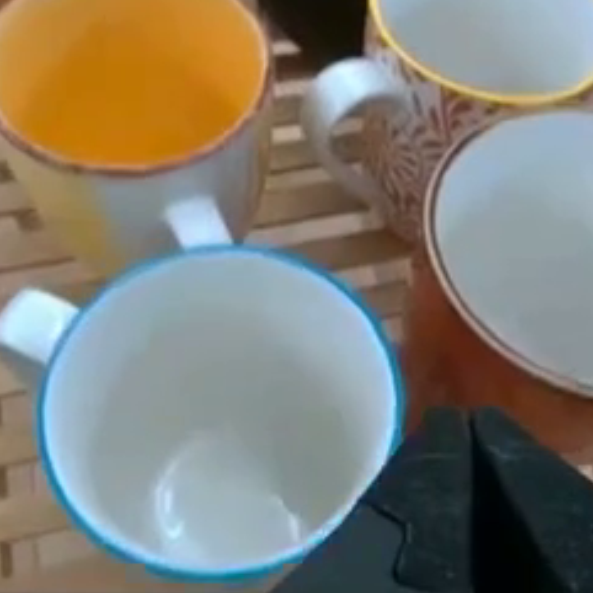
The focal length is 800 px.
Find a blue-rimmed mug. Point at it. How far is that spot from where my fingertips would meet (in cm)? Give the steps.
Where the fingertips would meet: at (469, 436), depth ≈ 10.9 cm
Blue-rimmed mug: at (220, 409), depth ≈ 25.9 cm
Forward = object depth − fingertip depth = 25.9 − 10.9 = 15.0 cm
Right of the fingertips ≈ -6.6 cm
Down from the fingertips ≈ 1.7 cm
Straight-line distance = √(forward² + right² + down²) = √(15.0² + (-6.6)² + 1.7²) = 16.5 cm
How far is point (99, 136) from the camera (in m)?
0.28
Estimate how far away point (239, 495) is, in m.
0.28
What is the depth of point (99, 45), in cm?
26.6
